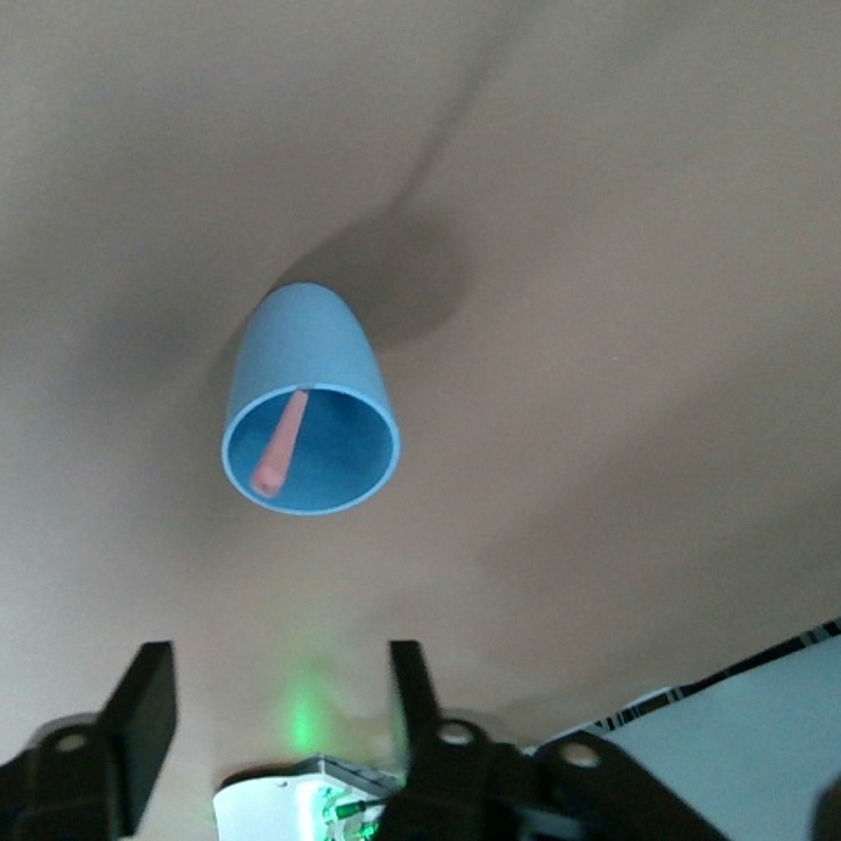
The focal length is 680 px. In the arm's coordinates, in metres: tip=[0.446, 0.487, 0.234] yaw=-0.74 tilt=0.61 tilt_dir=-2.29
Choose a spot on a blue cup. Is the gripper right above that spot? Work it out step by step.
Blue cup: at (305, 342)
Going straight down, the gripper lands at: (288, 232)
Gap right in the image: about 0.007 m
Gap up in the image: about -0.017 m
Image right, in the arm's axes = (cos(yaw), sin(yaw)) = (cos(-0.74), sin(-0.74)) = (0.738, -0.674)
Image up, in the arm's axes = (-sin(yaw), cos(yaw)) = (0.674, 0.738)
Move = gap right * image right + gap up * image up = 0.007 * (0.738, -0.674) + (-0.017) * (0.674, 0.738) = (-0.006, -0.017) m
New position = tip + move = (0.446, 0.487) + (-0.006, -0.017) = (0.440, 0.470) m
Distance to move = sqrt((-0.006)^2 + (-0.017)^2) = 0.018 m
Lined up (within 0.02 m)? 0.018 < 0.02, so yes
